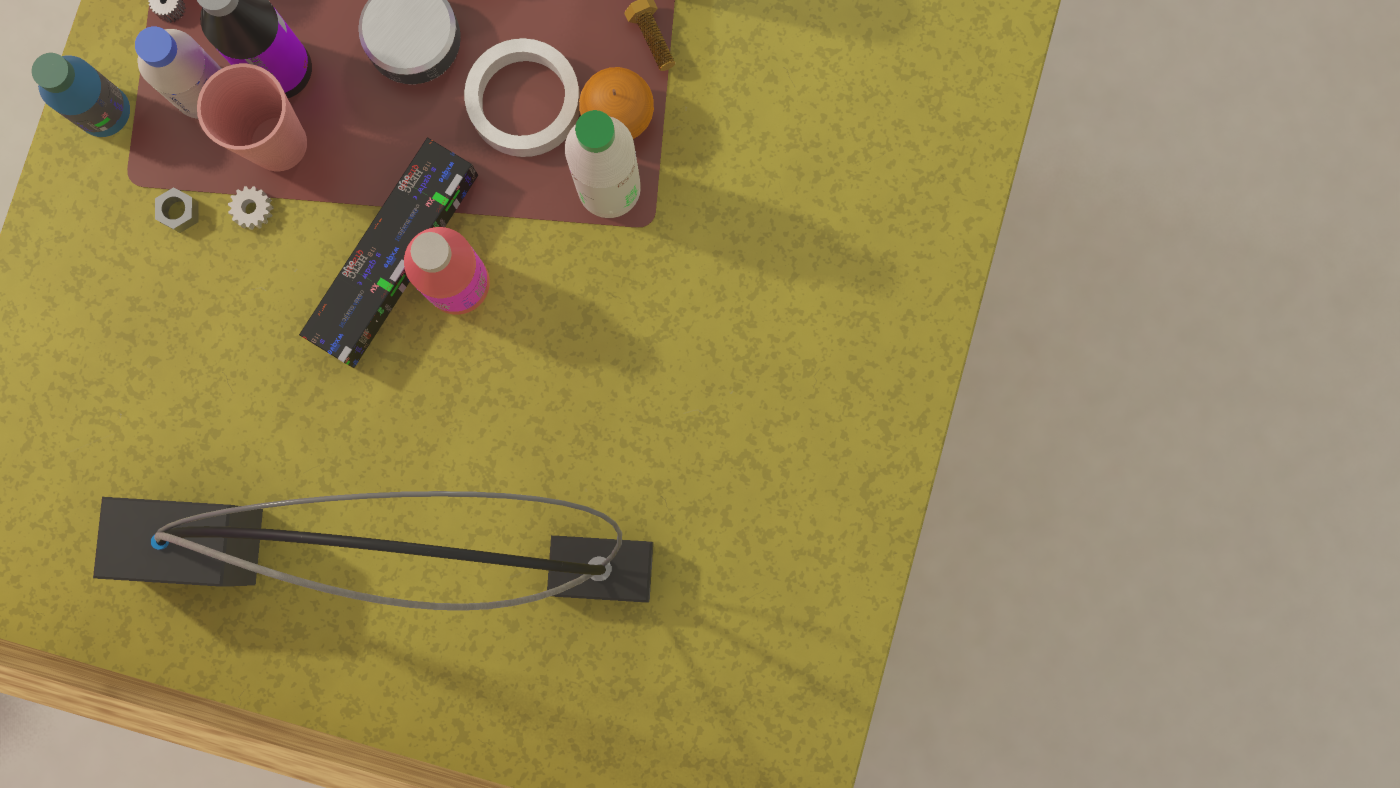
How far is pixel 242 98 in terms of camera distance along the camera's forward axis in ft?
4.095

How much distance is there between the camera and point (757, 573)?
125.6cm

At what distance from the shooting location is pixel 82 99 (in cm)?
122.6

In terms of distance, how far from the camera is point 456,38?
4.224ft

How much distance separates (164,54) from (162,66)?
0.58 inches

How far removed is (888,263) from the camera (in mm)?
1288

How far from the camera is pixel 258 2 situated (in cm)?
117.5

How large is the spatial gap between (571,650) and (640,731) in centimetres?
9.0

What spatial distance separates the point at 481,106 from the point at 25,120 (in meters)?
1.098

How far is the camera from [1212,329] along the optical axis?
2036 mm

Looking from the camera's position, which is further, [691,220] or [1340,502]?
[1340,502]

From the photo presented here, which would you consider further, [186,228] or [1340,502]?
[1340,502]

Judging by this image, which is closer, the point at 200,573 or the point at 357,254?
the point at 200,573

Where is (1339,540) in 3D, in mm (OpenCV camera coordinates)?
(873, 200, 2001)

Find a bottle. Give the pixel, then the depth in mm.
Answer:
(81, 94), 1223 mm

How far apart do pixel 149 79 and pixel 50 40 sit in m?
1.016

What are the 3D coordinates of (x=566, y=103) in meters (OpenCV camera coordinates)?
(-0.117, -0.254, 1.279)

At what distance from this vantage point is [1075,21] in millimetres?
2088
